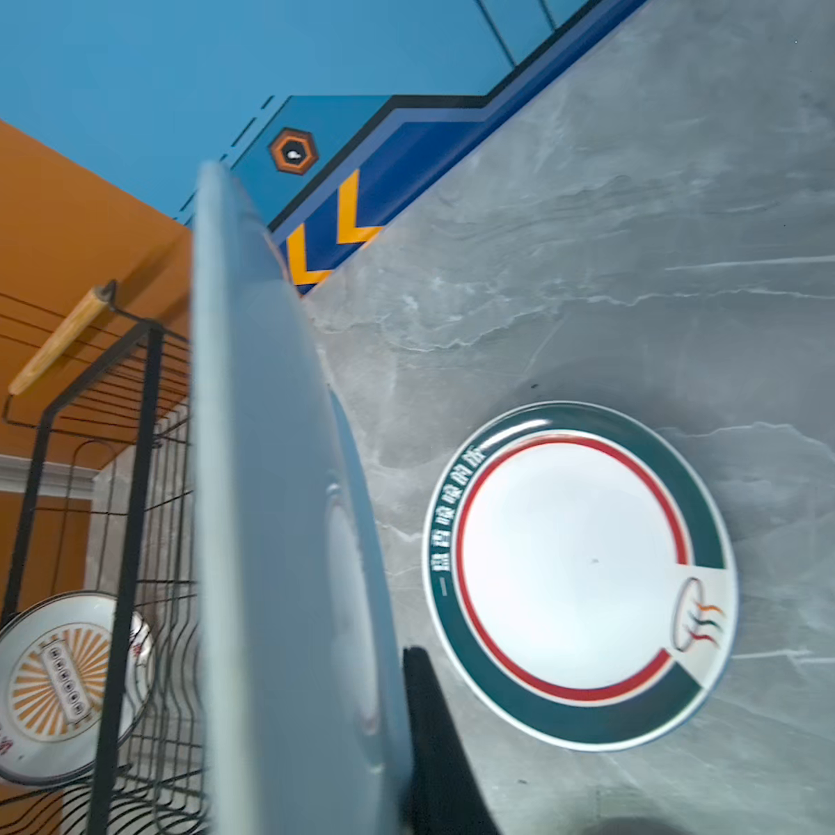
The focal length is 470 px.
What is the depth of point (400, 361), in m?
0.439
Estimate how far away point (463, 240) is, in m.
0.423
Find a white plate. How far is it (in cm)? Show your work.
Location: (580, 566)
Edge pixels: (439, 629), (721, 523)
Apparent span = sqrt((721 - 439)^2 + (629 - 523)^2) = 301 px
Actual span: about 17.8 cm
Depth = focal length * actual span / apparent span = 470 * 17.8 / 301 = 27.8 cm
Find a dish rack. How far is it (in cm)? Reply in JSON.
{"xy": [107, 506], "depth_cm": 79.6}
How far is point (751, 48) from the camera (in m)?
0.304
